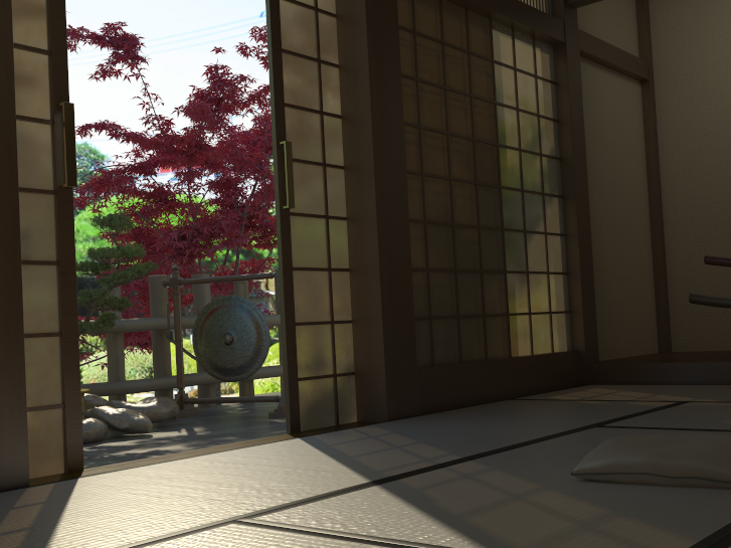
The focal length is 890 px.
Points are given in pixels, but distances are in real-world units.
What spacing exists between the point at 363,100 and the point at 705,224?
139 inches

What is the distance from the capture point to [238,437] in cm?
471

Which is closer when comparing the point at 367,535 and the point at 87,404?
the point at 367,535

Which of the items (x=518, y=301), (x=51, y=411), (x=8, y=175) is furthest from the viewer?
(x=518, y=301)

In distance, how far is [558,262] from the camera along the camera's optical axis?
5.73 meters

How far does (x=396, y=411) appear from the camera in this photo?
4197 millimetres

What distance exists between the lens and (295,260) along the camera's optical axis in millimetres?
4049

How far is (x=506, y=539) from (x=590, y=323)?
166 inches

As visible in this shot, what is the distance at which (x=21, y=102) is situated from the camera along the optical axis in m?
3.09

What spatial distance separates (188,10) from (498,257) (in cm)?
704

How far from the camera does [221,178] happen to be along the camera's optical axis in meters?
8.51

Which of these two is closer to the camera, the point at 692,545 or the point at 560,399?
the point at 692,545

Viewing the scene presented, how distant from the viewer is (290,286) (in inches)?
157

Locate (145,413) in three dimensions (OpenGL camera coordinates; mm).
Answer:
(-1322, -840, -5337)

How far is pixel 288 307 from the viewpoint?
13.0 feet

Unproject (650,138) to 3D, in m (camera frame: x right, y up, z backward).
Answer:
(2.18, 1.04, -6.87)

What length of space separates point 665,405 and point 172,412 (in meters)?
2.95

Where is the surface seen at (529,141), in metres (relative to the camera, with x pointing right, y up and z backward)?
(1.02, 0.82, -5.55)

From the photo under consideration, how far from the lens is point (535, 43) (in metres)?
5.71

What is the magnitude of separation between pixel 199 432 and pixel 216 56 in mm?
6911

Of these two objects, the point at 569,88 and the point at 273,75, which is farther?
the point at 569,88

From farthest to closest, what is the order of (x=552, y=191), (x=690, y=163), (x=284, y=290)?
1. (x=690, y=163)
2. (x=552, y=191)
3. (x=284, y=290)

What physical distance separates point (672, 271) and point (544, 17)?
232 centimetres
